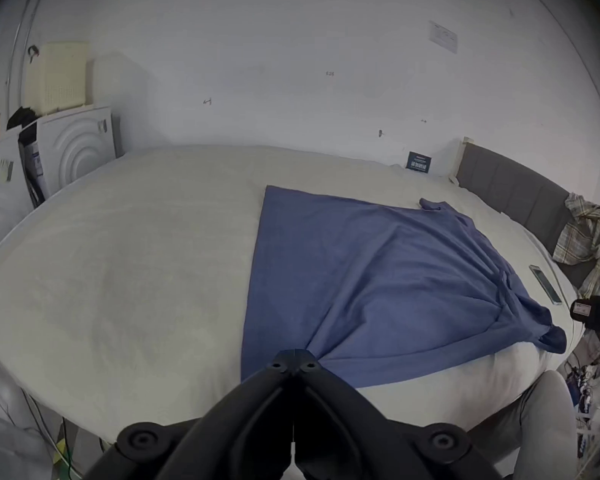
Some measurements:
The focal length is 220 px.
The front-to-back separation from the point at (138, 374) back to the point at (301, 170) is 58 centimetres.
Between the point at (111, 321) and the point at (202, 232), the lens is nearest to the point at (111, 321).
The point at (339, 416) has a depth from the camera of 5 centimetres.
As far as I can tell, the point at (333, 276) is 30 centimetres from the camera.
The scene depth at the point at (303, 327) is 22 centimetres.
The Euclidean distance from the point at (111, 321) to the point at (339, 416) measures 27 centimetres.
